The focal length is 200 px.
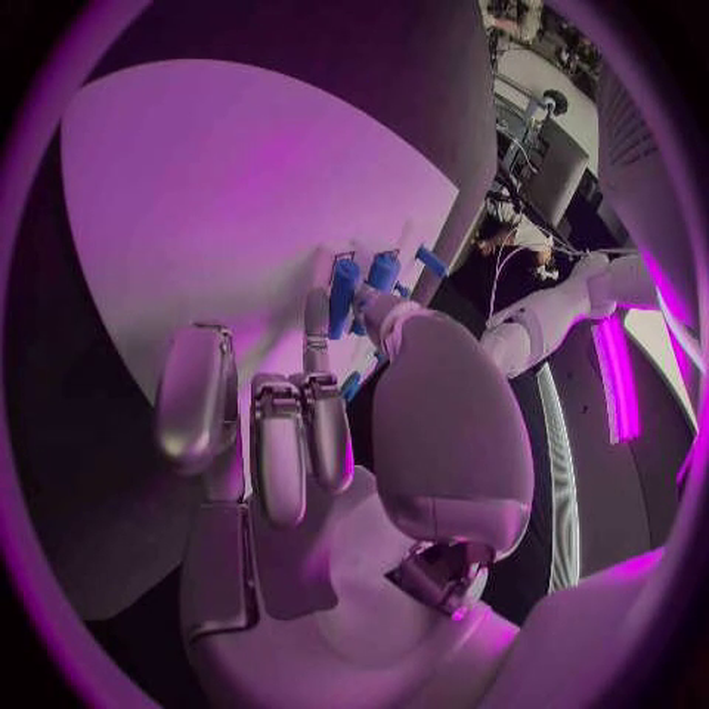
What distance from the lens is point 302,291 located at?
12.5 centimetres

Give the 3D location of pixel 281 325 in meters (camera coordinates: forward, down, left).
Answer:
(0.127, -0.014, 0.045)

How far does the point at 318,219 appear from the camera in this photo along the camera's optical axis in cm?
10.0

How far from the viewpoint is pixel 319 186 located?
0.09 m

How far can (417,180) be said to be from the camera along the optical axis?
15.0 centimetres

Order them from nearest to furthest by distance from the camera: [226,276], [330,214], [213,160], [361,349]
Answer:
[213,160] → [226,276] → [330,214] → [361,349]

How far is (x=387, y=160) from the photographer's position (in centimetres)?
10.9

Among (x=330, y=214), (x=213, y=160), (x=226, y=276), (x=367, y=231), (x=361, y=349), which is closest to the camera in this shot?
(x=213, y=160)

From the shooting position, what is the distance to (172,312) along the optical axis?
62mm

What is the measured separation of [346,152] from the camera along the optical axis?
8.5 centimetres

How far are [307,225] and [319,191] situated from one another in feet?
0.05

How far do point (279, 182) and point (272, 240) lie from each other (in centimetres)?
2.3

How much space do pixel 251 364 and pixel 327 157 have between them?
4.24 inches

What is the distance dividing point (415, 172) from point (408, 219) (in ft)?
0.14

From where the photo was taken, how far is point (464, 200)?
312mm

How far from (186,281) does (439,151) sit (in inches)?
8.77

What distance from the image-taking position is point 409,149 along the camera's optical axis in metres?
0.12

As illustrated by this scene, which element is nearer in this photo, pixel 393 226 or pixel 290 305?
pixel 290 305

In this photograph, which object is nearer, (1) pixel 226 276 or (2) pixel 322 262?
(1) pixel 226 276

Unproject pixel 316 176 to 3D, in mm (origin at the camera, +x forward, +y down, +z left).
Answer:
(82, -69, 16)

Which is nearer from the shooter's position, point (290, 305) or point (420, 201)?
point (290, 305)

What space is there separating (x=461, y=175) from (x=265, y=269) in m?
0.31

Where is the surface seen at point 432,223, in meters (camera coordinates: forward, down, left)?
(0.239, -0.142, -0.113)
